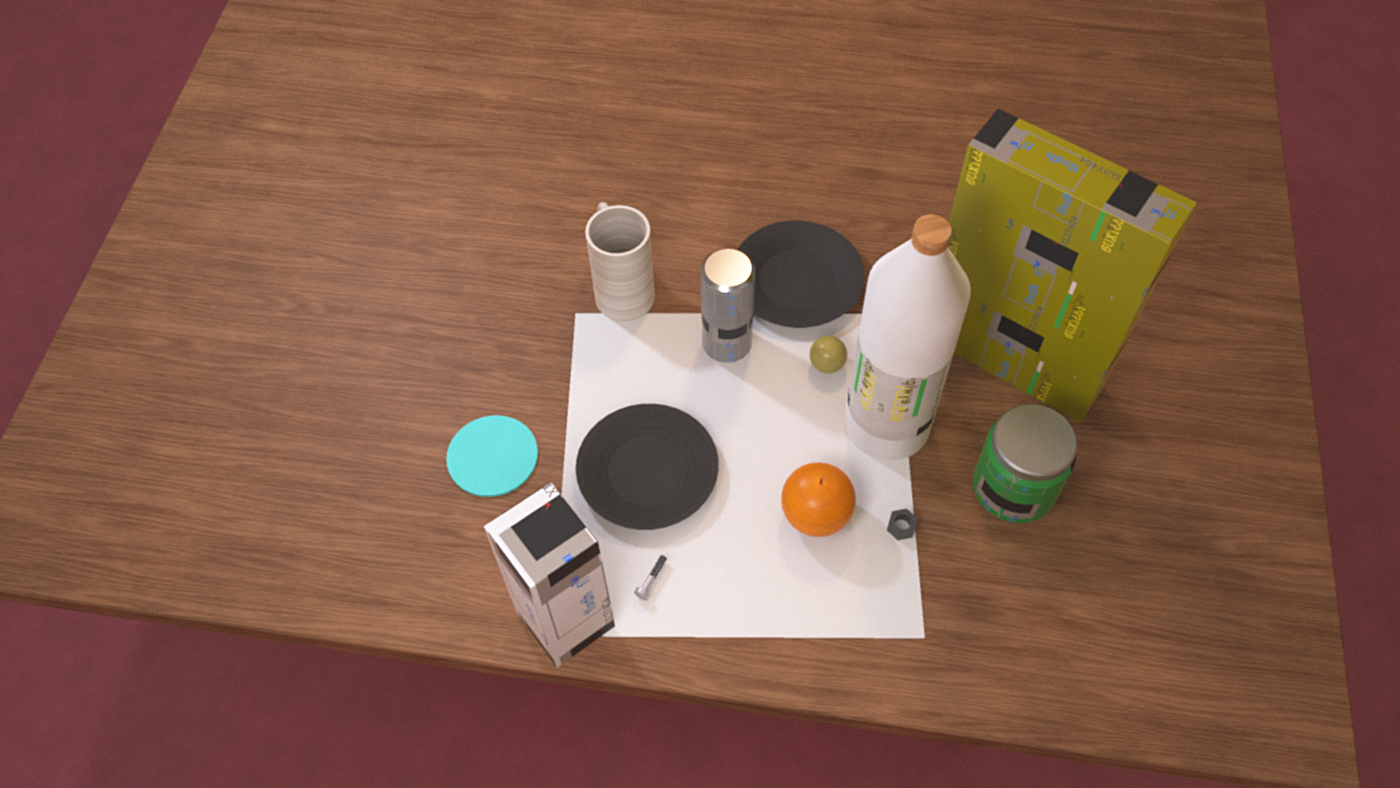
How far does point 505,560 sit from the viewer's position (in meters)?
0.989

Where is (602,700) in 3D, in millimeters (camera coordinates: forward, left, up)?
(1752, 140, -440)

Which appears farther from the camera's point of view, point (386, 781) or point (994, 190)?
point (386, 781)

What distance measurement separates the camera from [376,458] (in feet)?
4.060

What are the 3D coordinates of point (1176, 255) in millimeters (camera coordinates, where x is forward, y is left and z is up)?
(1358, -530, 154)

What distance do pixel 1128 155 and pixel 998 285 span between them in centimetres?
38.7

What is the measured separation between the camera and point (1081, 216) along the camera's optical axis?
1.036m

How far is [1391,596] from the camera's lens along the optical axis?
181.9 centimetres

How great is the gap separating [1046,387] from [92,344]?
1009 mm

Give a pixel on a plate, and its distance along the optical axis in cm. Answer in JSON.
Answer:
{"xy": [647, 466], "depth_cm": 122.3}

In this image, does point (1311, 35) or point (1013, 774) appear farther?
point (1311, 35)

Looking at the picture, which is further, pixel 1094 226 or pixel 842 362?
pixel 842 362

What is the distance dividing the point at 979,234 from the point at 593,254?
38.2cm

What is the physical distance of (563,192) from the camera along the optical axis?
4.650 feet

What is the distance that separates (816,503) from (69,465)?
29.72 inches

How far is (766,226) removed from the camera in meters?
1.365

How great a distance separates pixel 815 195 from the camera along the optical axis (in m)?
1.410

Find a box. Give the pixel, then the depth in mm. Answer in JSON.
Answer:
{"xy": [553, 573], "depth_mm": 966}

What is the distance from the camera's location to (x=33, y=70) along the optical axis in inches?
95.74
